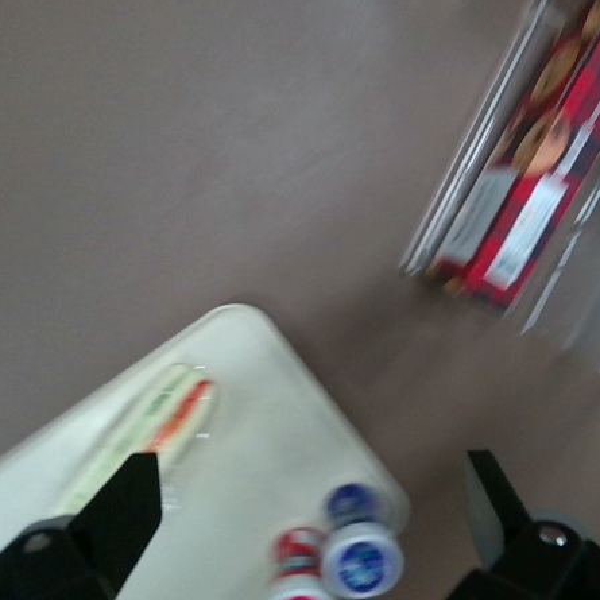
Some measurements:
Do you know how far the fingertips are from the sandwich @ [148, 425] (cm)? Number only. 34.1
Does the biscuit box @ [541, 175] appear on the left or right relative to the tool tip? right
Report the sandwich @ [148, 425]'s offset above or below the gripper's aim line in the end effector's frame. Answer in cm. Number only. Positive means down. 11.1
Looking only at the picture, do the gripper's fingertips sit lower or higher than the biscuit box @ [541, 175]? lower
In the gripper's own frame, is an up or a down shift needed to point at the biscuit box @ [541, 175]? up
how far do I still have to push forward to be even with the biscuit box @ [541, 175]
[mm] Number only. 197
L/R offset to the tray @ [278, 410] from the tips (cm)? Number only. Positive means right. -5.4
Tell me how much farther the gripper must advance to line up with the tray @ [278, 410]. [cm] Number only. 29.0
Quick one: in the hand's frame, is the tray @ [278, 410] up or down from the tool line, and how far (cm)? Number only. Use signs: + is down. 10.2
